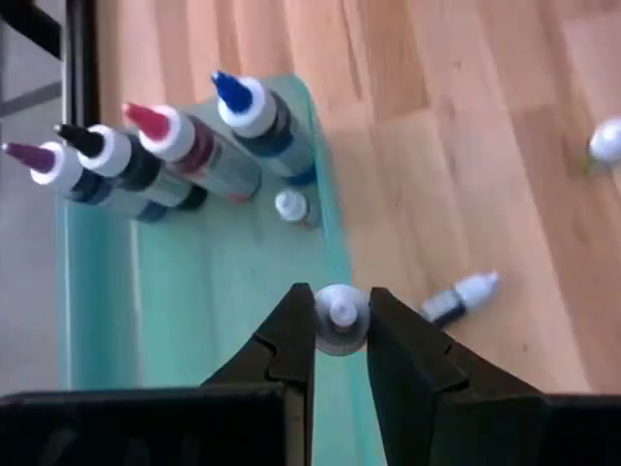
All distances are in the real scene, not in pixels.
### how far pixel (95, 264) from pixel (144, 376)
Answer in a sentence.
The estimated distance from pixel (144, 376) to pixel (95, 264) is 0.099 metres.

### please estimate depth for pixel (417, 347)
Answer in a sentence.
The camera is separated from pixel (417, 347) by 0.072 metres.

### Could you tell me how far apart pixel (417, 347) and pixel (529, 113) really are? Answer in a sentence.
The distance separating pixel (417, 347) and pixel (529, 113) is roughly 0.243 metres.

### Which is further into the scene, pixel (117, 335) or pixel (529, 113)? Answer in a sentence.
Between pixel (529, 113) and pixel (117, 335), the one that lies farther from the camera is pixel (117, 335).

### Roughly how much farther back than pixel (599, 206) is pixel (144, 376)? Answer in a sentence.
Relative to the camera, pixel (144, 376) is deeper than pixel (599, 206) by 0.075 metres.

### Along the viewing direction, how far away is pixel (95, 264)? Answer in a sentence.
Seen from the camera, pixel (95, 264) lies at a depth of 0.339 metres.

